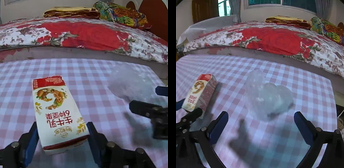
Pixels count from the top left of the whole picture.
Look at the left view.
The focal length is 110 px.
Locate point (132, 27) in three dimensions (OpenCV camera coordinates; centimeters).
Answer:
(57.3, -63.7, 97.4)

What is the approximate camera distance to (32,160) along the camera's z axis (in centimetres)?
9.4

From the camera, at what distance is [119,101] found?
19.4cm

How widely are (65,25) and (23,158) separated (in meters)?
0.393

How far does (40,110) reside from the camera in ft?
0.360

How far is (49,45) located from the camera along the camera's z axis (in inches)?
11.72

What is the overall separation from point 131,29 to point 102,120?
839 mm

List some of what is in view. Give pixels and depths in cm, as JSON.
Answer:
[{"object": "carton", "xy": [55, 113], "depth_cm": 11.1}]

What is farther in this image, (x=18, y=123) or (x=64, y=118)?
(x=18, y=123)

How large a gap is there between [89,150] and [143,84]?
136mm

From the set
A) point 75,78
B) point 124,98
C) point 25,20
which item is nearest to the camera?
point 124,98

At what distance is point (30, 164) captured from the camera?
0.089m

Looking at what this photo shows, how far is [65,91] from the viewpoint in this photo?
0.142 metres

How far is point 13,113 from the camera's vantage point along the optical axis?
0.143 m

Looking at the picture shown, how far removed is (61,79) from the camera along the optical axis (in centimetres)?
15.9

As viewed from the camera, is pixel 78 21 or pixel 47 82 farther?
pixel 78 21

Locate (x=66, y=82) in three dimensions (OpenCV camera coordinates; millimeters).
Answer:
(-37, -4, 219)

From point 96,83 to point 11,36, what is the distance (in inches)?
12.27
